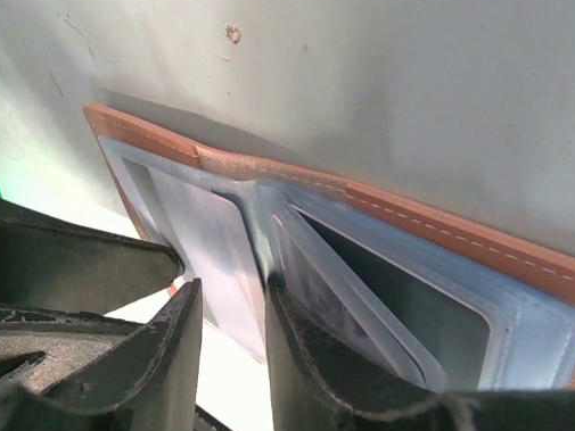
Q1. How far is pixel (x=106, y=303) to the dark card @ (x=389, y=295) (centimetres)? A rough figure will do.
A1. 12 cm

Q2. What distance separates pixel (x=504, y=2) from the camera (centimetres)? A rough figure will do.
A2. 7 cm

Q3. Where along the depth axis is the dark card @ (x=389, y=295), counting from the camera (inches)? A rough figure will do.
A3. 4 in

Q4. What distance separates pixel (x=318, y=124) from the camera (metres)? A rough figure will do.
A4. 0.10 m

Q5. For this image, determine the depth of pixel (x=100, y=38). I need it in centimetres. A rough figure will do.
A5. 14 cm

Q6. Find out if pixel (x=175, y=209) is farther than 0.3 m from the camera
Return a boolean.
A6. false

